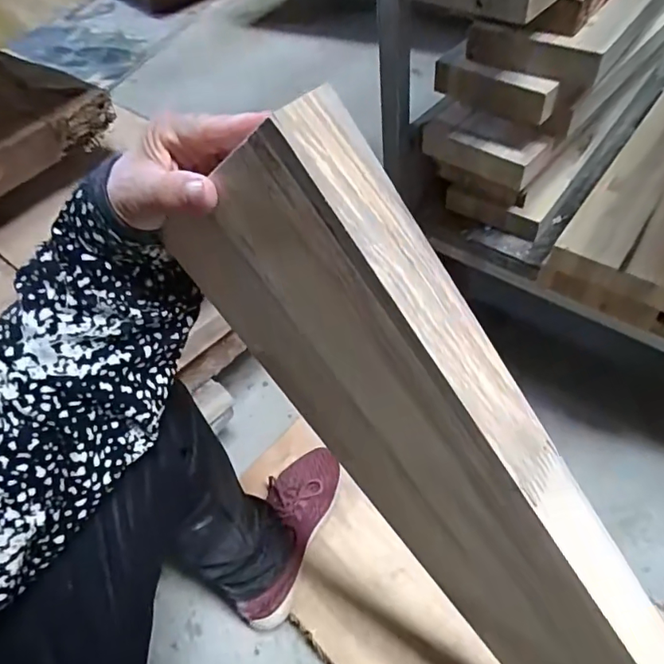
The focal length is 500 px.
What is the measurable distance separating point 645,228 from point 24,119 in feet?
2.36

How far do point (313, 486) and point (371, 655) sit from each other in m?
0.20

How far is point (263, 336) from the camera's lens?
0.30 metres

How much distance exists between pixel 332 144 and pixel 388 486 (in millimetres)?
211

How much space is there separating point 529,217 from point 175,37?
1.95 m

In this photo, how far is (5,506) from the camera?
27.6cm

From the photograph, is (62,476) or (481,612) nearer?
(62,476)

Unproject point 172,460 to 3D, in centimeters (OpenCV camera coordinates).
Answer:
(-11.7, 9.5, 37.4)

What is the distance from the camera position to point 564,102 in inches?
23.19

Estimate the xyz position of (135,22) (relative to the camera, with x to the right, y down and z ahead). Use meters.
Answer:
(-0.807, -1.280, 2.113)

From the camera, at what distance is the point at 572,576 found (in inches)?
9.83

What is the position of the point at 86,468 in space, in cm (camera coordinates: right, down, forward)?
(-14.1, 7.9, 29.4)

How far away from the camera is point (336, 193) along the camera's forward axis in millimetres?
194

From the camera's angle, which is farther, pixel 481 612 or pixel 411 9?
pixel 411 9

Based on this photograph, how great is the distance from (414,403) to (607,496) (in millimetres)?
611

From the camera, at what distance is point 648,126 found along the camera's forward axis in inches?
28.94

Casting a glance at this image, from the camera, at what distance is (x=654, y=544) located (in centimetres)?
66.2

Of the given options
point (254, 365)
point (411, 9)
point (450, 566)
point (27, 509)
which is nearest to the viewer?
point (27, 509)

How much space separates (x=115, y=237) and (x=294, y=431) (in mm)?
562

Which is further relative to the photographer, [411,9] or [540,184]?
[540,184]

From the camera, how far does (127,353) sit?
0.30m

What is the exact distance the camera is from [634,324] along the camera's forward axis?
622 mm

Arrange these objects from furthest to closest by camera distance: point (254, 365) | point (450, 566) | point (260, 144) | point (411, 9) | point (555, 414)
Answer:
point (254, 365)
point (555, 414)
point (411, 9)
point (450, 566)
point (260, 144)
